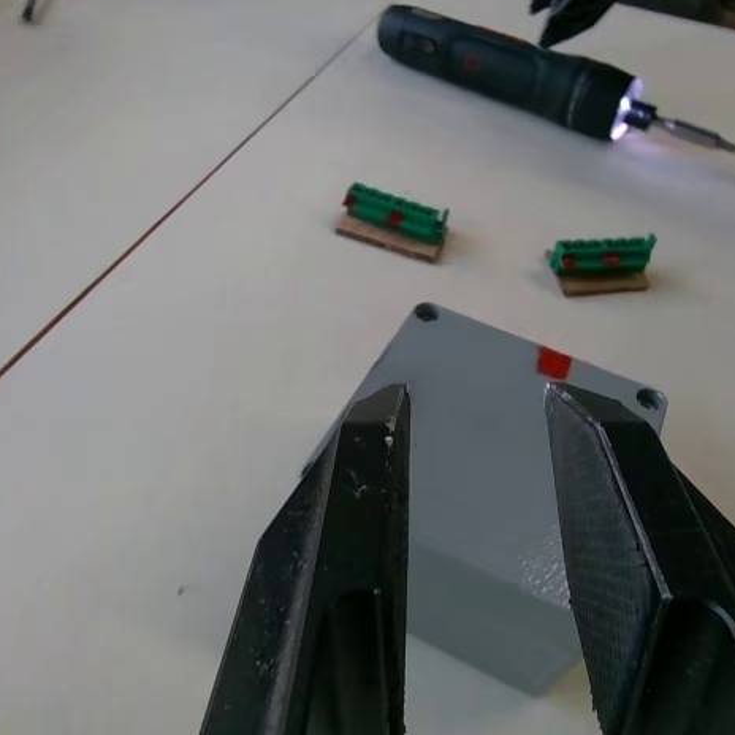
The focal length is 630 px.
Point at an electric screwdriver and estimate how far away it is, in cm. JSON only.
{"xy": [591, 97], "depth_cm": 36.2}
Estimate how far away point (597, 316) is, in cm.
27.3
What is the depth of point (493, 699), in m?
0.164
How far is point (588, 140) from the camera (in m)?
0.377
